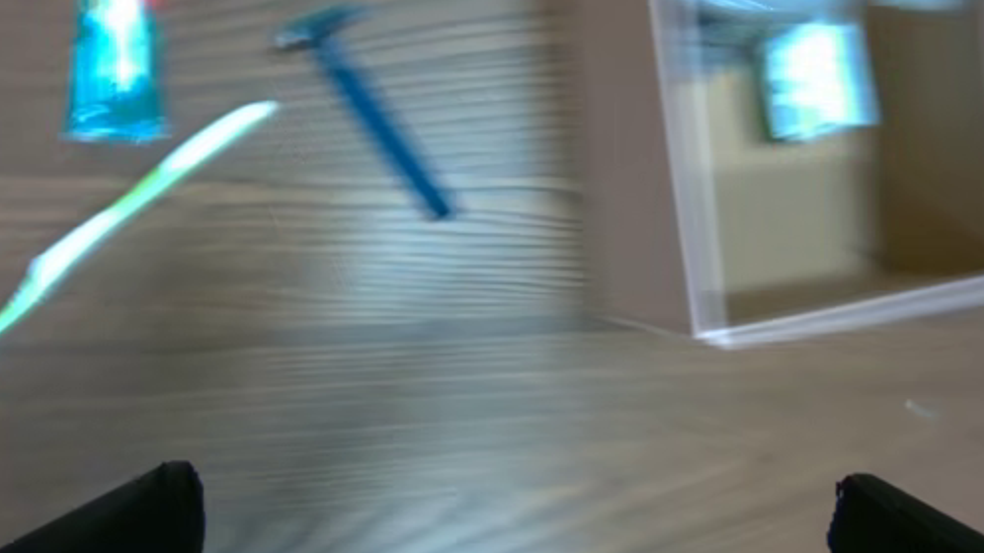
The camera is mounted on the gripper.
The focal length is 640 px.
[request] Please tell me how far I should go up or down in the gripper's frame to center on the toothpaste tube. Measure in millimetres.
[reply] up by 14
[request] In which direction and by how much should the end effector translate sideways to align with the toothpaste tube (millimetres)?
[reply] left by 173
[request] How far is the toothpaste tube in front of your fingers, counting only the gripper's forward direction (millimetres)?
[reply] 203
